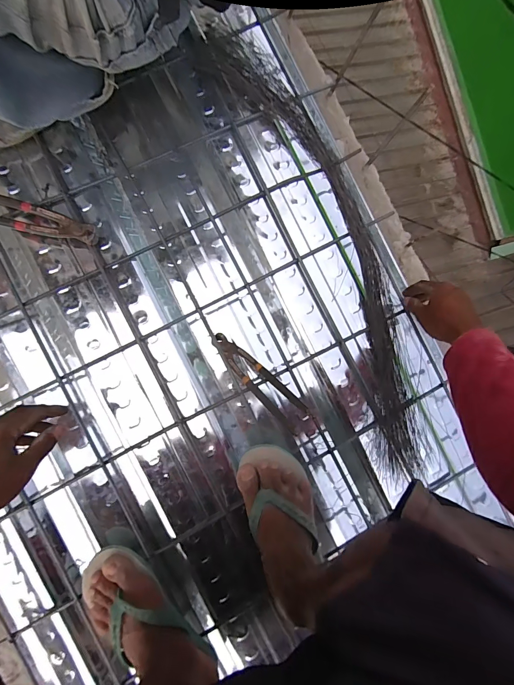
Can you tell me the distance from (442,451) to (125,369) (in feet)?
1.87

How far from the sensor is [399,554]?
0.22 metres

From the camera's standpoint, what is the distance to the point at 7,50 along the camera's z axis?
0.39m

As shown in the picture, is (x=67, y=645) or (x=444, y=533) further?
(x=67, y=645)

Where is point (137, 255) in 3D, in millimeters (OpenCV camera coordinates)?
(-204, -149, 569)

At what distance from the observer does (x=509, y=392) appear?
0.36 metres

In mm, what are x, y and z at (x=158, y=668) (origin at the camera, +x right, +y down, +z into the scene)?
(-133, 442, 452)

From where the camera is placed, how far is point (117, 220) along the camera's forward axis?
22.64 inches

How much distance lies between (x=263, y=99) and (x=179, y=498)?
0.70 meters

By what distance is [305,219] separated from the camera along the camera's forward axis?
1.943ft

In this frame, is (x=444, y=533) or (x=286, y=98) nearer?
(x=444, y=533)

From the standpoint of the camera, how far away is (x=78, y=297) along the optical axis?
547 millimetres

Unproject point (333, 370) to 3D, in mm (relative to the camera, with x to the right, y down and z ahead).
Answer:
(134, 50, 587)

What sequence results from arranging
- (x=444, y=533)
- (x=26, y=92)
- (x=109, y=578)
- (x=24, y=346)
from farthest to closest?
(x=24, y=346) > (x=109, y=578) > (x=26, y=92) > (x=444, y=533)

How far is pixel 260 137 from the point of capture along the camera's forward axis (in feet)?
1.94

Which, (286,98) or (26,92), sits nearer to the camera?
(26,92)

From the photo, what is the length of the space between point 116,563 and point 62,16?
2.292ft

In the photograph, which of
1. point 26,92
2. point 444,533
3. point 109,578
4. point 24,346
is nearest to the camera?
point 444,533

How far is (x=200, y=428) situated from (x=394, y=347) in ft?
1.19

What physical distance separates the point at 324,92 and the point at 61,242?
57.1 cm

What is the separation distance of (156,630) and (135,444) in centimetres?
26.8

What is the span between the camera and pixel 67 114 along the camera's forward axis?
50.3 centimetres

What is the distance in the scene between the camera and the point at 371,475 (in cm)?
59.4
